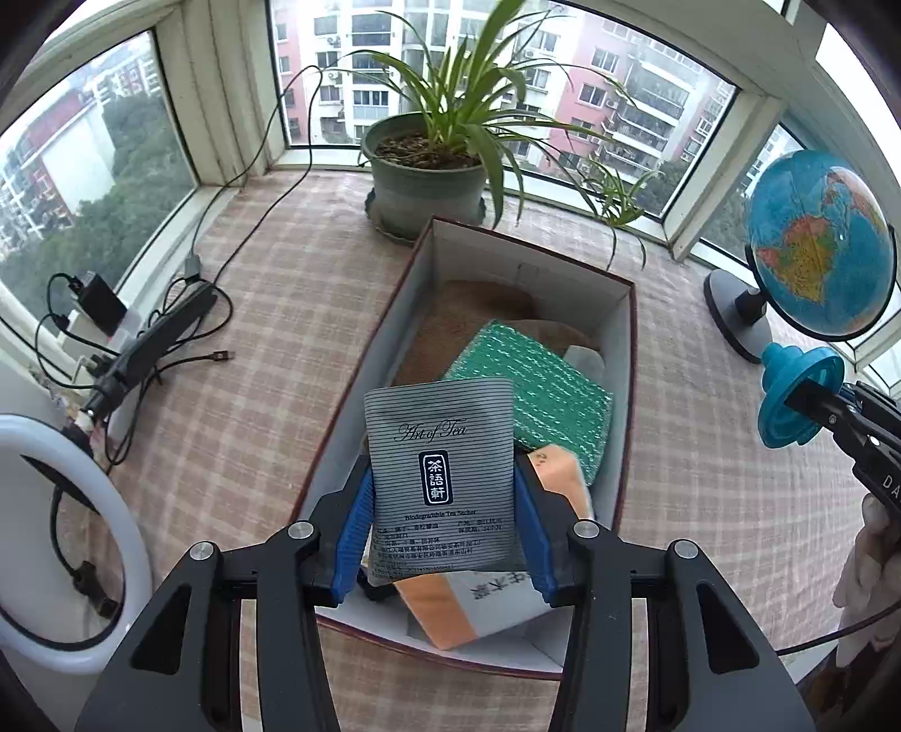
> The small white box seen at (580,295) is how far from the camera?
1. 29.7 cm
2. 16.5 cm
1.
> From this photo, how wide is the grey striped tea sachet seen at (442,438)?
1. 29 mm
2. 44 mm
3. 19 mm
2.
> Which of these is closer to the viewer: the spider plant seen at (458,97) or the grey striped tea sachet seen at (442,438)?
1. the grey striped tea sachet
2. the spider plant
1.
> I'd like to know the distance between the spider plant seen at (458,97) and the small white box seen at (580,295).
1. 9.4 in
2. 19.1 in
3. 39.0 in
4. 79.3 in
1.
